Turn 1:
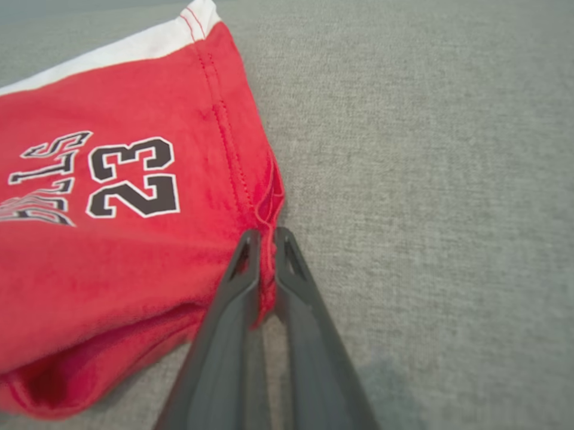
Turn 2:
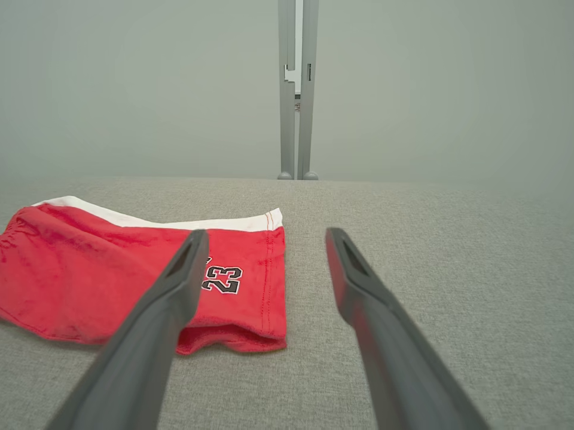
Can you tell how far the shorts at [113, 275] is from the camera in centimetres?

Depth: 22.6 cm.

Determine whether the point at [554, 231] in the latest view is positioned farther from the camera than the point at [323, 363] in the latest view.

Yes.

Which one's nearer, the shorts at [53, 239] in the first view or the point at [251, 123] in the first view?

It's the shorts at [53, 239] in the first view.

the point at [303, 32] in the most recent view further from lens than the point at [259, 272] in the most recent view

Yes.

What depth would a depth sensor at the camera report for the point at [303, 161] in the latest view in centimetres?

80.2 cm or so.

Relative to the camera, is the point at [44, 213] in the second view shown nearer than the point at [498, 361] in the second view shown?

No.

